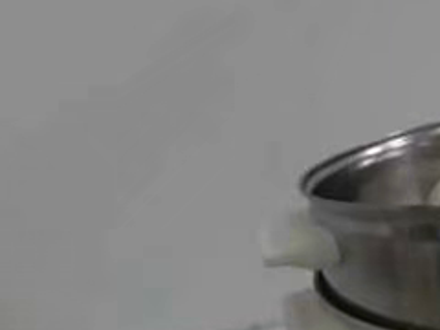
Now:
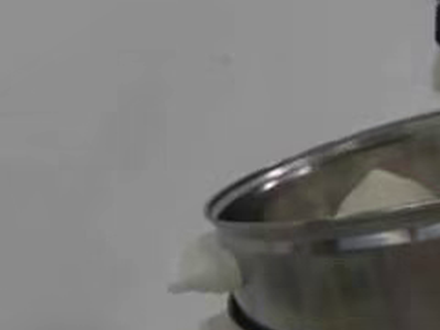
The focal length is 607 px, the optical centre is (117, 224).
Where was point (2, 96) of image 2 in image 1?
[88, 61]
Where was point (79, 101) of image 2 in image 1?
[164, 70]
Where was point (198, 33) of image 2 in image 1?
[290, 6]
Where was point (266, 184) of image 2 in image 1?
[362, 162]
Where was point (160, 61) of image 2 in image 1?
[248, 33]
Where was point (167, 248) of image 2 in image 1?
[241, 222]
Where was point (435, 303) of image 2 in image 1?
out of view
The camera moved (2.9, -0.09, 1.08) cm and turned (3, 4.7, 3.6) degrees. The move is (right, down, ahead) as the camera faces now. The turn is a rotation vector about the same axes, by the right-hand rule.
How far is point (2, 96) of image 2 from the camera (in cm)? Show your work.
Same point in image 1: (88, 61)
Lens distortion: small
Without the rotation = (88, 61) rotated by (-3, -4.7, -3.6) degrees = (29, 97)
Shift in x = 29 − 2 = 27 px
Pixels from centre = 29 − 117 = -88 px
Depth = (focal length × move right − pixels from centre × move ahead) / shift = (607 × 2.9 − (-88) × 1.08) / 27 = (1760.3 − (-95.04)) / 27 = 1855.34 / 27 = 68.7 cm
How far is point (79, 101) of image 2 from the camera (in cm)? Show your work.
Same point in image 1: (164, 70)
Lens distortion: small
Without the rotation = (164, 70) rotated by (-3, -4.7, -3.6) degrees = (105, 103)
Shift in x = 105 − 79 = 26 px
Pixels from centre = 105 − 117 = -12 px
Depth = (focal length × move right − pixels from centre × move ahead) / shift = (607 × 2.9 − (-12) × 1.08) / 26 = (1760.3 − (-12.96)) / 26 = 1773.26 / 26 = 68.2 cm
